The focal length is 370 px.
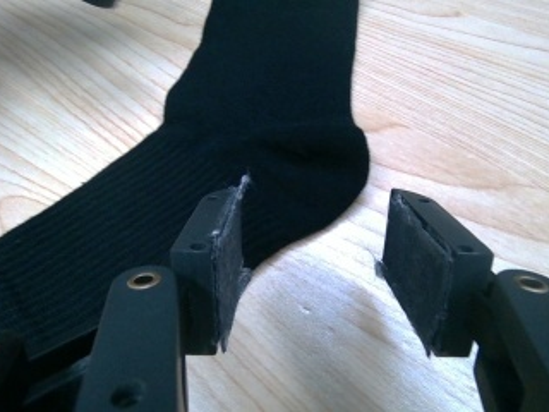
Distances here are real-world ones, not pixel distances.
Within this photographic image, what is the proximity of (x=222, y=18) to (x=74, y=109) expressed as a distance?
0.305 ft

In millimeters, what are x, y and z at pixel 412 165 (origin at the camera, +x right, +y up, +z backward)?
(55, 16, -147)

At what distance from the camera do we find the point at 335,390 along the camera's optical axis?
0.104m

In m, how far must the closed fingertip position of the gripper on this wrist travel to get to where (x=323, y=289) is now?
0.023

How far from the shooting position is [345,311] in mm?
117

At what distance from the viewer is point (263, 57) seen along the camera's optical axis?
0.186 metres

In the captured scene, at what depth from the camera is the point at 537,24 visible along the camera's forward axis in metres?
0.193

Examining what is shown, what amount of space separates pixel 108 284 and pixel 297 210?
0.066m

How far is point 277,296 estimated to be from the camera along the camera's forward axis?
12.1 centimetres

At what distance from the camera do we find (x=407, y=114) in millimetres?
163

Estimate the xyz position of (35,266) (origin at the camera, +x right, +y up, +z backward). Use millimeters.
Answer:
(-74, -19, -117)

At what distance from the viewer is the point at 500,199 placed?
0.444 feet

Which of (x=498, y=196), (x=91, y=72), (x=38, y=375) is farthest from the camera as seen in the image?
(x=91, y=72)

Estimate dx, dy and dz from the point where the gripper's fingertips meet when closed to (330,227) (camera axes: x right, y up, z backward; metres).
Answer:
(0.008, -0.001, -0.022)

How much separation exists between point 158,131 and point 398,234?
0.381 feet

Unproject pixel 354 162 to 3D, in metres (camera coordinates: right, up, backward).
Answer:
(0.032, 0.017, -0.147)

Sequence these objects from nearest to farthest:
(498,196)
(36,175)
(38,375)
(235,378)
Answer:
1. (38,375)
2. (235,378)
3. (498,196)
4. (36,175)

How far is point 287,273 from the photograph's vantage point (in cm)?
12.5

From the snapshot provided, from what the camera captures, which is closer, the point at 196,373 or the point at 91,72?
the point at 196,373

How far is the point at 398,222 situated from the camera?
0.090 m

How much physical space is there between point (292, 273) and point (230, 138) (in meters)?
0.065

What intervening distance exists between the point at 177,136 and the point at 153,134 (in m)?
0.011

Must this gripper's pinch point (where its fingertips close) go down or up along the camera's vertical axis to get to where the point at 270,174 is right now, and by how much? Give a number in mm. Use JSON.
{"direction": "up", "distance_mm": 19}

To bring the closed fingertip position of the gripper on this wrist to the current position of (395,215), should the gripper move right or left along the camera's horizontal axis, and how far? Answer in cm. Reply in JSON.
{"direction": "right", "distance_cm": 1.8}

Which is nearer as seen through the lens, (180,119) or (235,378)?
(235,378)

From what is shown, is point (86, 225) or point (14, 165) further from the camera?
point (14, 165)
